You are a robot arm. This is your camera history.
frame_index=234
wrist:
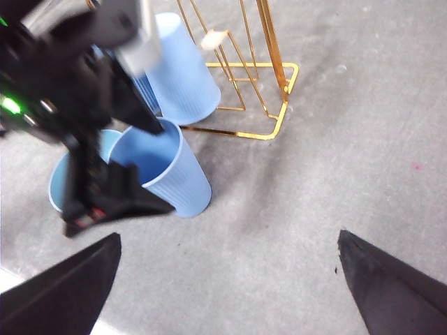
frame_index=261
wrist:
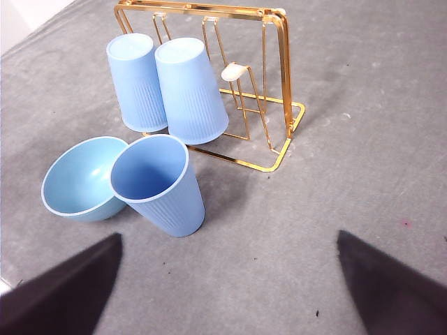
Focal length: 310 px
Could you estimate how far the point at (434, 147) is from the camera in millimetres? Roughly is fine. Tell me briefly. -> Approximately 376 mm.
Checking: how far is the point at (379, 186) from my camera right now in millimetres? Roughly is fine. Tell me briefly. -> I'd say 361 mm.
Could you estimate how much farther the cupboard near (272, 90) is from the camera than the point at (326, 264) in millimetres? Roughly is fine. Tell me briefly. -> It's 176 mm farther away.
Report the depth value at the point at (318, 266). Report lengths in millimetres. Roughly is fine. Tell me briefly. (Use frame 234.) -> It's 300 mm away.
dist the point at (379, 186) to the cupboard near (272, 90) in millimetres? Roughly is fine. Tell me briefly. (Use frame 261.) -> Just about 223 mm.
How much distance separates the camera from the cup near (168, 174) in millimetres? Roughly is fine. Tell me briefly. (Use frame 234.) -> 283 mm or so.
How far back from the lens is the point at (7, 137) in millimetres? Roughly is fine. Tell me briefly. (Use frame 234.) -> Roughly 602 mm from the viewpoint.
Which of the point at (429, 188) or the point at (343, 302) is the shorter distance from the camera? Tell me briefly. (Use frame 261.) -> The point at (343, 302).
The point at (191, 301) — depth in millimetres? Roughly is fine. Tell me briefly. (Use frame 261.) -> It's 328 mm away.
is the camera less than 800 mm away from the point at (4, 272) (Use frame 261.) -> yes
